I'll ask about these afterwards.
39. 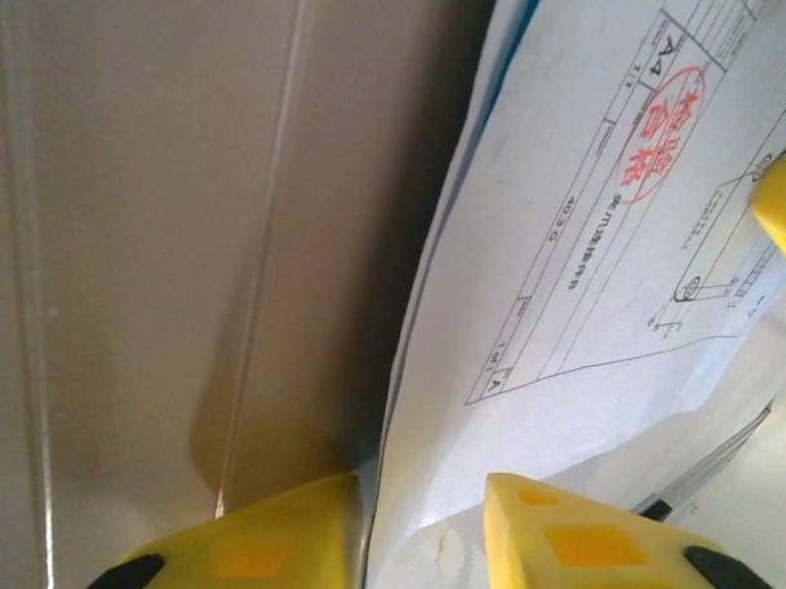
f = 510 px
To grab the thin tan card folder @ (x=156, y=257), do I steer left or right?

left

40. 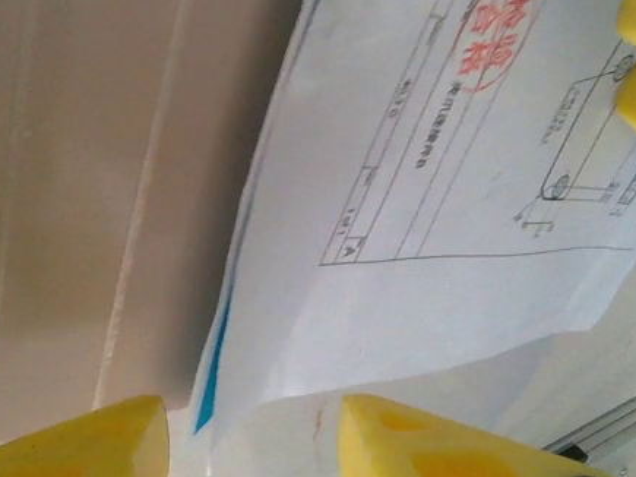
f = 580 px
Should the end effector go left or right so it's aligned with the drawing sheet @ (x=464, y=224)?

right

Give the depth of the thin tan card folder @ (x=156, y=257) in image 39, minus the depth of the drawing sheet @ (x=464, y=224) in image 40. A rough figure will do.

-102 millimeters

